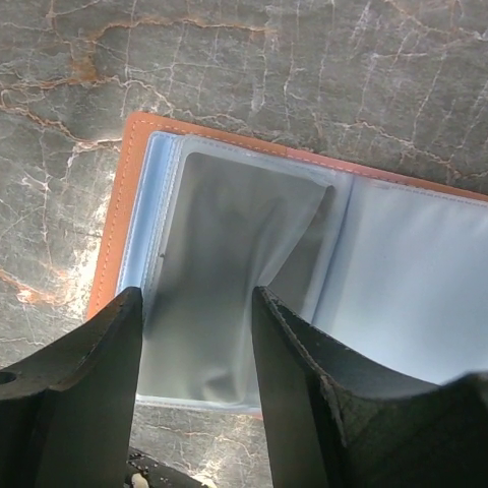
I need the approach-axis distance from the fingertips to the thin dark grey credit card @ [230, 224]. Answer: 2.4 centimetres
The thin dark grey credit card @ [230, 224]: left or right of the hand? Answer: Right
Please report the distance between the lens and the flat brown folding card holder @ [443, 275]. Answer: 15.3 centimetres
I'm aiming for the flat brown folding card holder @ [443, 275]: left or right from here? Answer: Right
